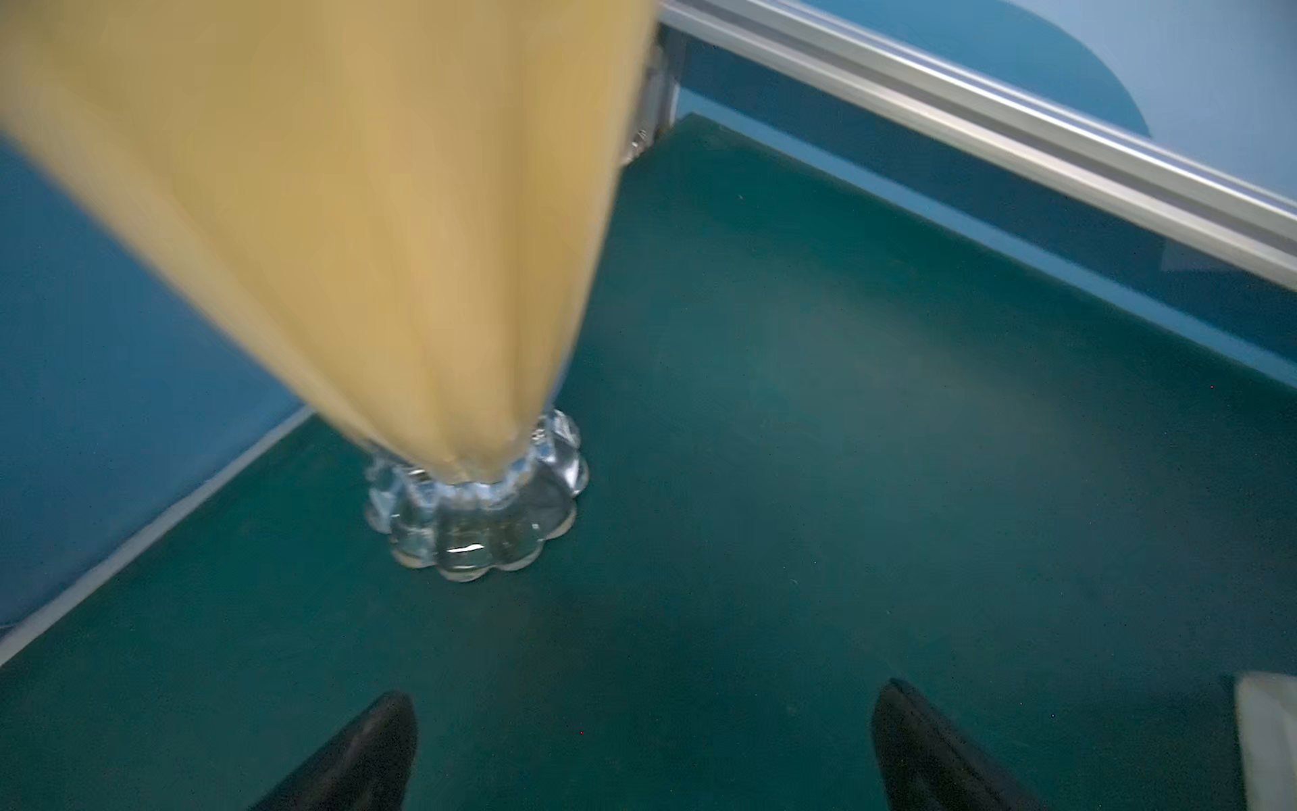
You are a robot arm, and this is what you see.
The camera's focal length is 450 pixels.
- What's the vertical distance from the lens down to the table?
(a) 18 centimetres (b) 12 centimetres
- (a)
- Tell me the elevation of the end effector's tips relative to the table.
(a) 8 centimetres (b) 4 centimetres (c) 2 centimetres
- (a)
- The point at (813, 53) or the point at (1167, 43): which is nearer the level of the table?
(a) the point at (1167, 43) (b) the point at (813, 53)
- (b)
